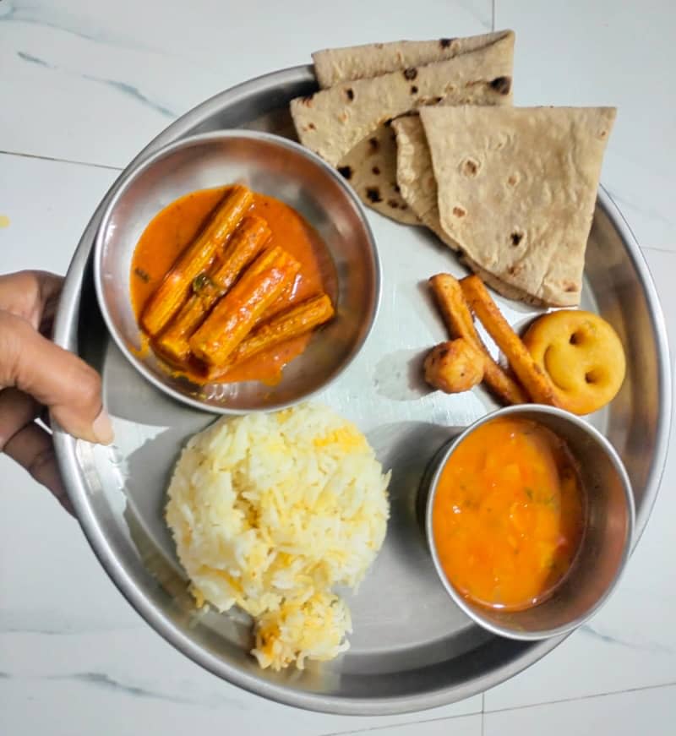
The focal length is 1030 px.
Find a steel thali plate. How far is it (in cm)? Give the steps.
Location: (389, 417)
Endpoints: (100, 558), (663, 325)
Size in the image = sqrt((663 - 100)^2 + (558 - 325)^2) = 609 px
Physical size ≈ 29.2 cm
Depth = focal length * physical size / size in the image = 1030 * 29.2 / 609 = 49.4 cm
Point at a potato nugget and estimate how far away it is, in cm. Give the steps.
Location: (578, 357)
Endpoints: (547, 314), (608, 402)
Size in the image = sqrt((608 - 547)^2 + (402 - 314)^2) = 107 px
Physical size ≈ 5.2 cm
Depth = focal length * physical size / size in the image = 1030 * 5.2 / 107 = 50.1 cm
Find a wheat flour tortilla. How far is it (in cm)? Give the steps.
Location: (400, 97)
Endpoints: (296, 129), (510, 62)
Size in the image = sqrt((510 - 296)^2 + (129 - 62)^2) = 224 px
Physical size ≈ 10.6 cm
Depth = focal length * physical size / size in the image = 1030 * 10.6 / 224 = 48.7 cm
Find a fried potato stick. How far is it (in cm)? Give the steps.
Location: (468, 331)
Endpoints: (434, 275), (514, 402)
Size in the image = sqrt((514 - 434)^2 + (402 - 275)^2) = 150 px
Physical size ≈ 7.2 cm
Depth = focal length * physical size / size in the image = 1030 * 7.2 / 150 = 49.4 cm
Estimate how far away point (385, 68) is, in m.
0.49
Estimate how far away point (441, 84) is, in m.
0.48
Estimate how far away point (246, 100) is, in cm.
48.7
